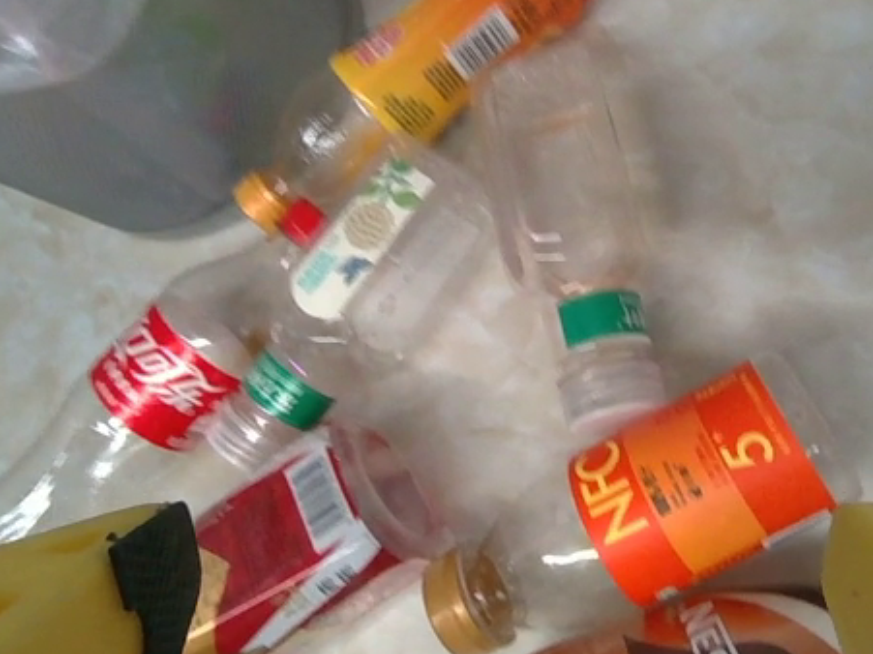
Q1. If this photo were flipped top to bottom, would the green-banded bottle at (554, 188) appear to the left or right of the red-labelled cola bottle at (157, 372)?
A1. Right

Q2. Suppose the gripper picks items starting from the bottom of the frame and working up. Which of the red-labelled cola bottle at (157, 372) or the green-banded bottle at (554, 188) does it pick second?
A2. The green-banded bottle

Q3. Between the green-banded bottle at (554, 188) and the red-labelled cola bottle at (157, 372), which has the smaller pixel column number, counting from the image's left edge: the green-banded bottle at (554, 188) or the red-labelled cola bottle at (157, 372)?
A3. The red-labelled cola bottle

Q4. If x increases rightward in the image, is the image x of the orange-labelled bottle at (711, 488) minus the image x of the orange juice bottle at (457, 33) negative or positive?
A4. Positive

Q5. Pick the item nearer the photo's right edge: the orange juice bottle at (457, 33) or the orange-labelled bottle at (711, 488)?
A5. The orange-labelled bottle

